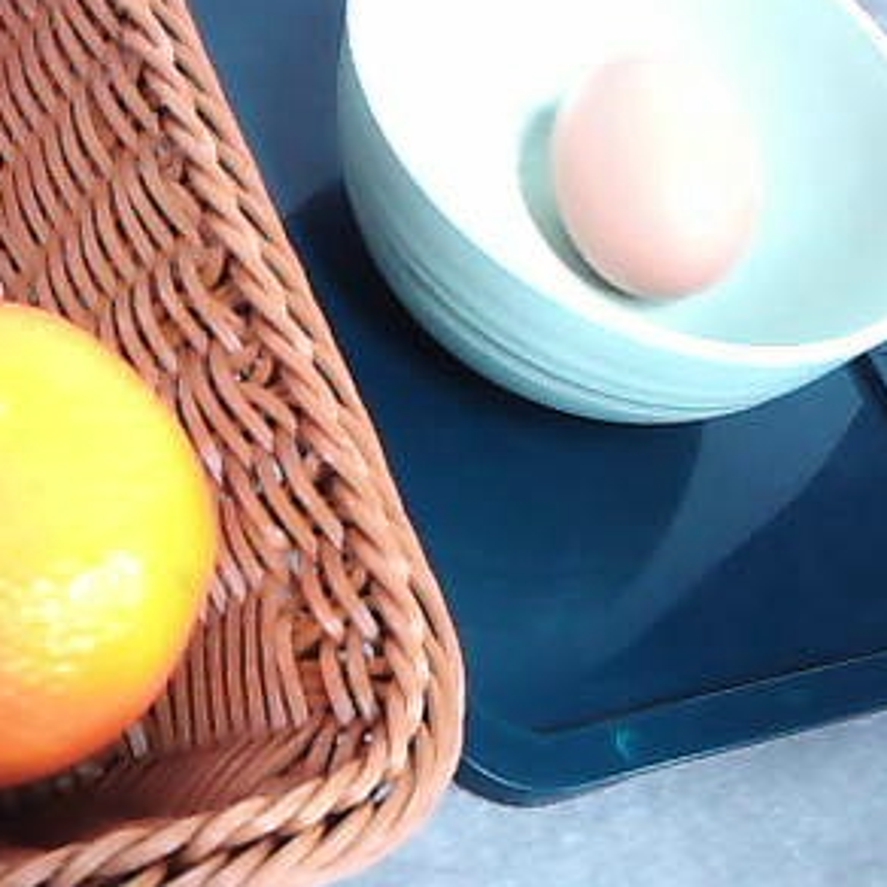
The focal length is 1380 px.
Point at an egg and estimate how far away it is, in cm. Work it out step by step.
Location: (657, 159)
Opposite edges: (657, 56), (657, 299)
Span in the image = 299 - 56 = 243 px
Actual span ~ 6.2 cm
Distance from the camera = focal length * actual span / span in the image = 1380 * 6.2 / 243 = 35.2 cm
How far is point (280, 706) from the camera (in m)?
0.224
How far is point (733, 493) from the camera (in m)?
0.326
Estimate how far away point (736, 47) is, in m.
0.337
